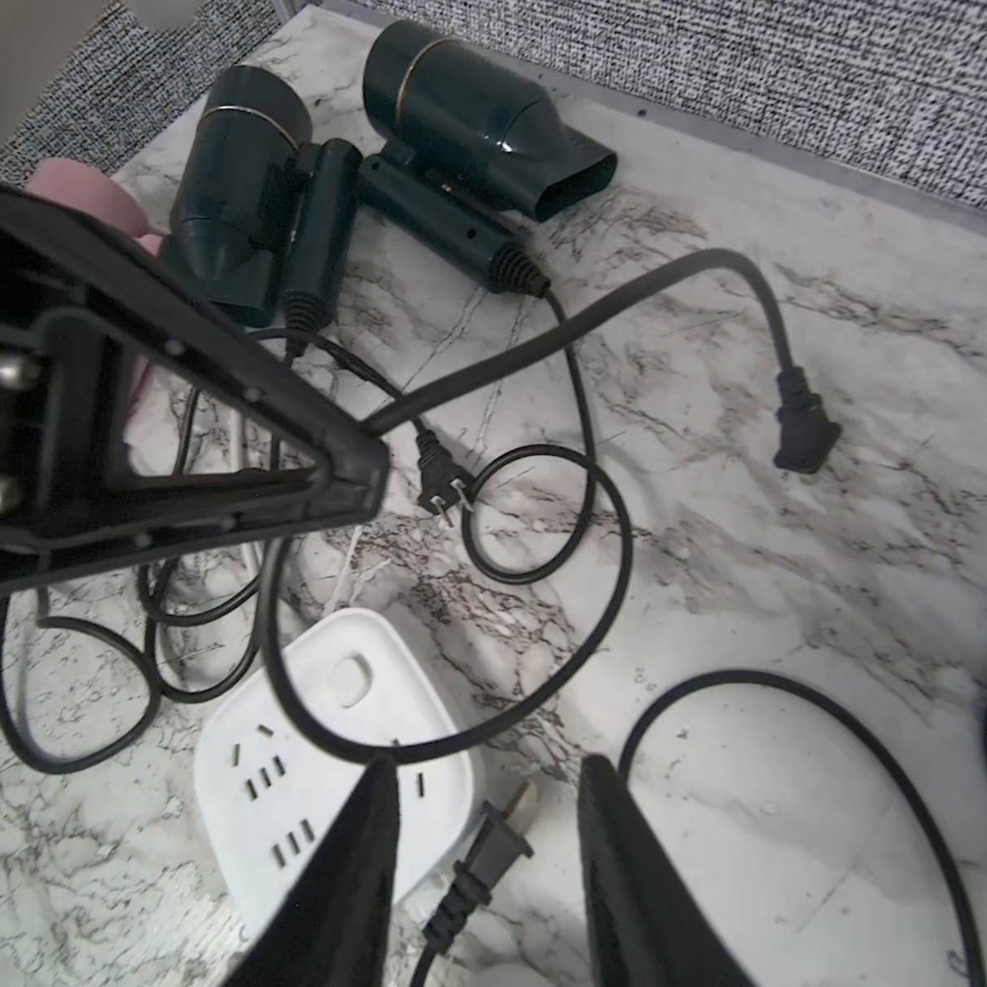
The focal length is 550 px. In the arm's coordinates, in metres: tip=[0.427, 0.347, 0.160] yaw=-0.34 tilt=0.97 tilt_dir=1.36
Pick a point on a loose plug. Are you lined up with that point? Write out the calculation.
Loose plug: at (493, 846)
Going straight down, the gripper lands at: (555, 796)
Error right in the picture ≈ -0.020 m
Error up in the picture ≈ -0.016 m
Picture right, in the arm's axes = (cos(yaw), sin(yaw)) = (cos(-0.34), sin(-0.34)) = (0.943, -0.333)
Picture up, in the arm's axes = (-sin(yaw), cos(yaw)) = (0.333, 0.943)
Move = error right · picture right + error up · picture up = -0.020 · (0.943, -0.333) + (-0.016) · (0.333, 0.943) = (-0.024, -0.008) m
New position = tip + move = (0.427, 0.347) + (-0.024, -0.008) = (0.403, 0.339) m
Distance to move = √((-0.024)² + (-0.008)²) = 0.025 m
Lined up (within 0.02 m)? 0.025 ≥ 0.02, so no
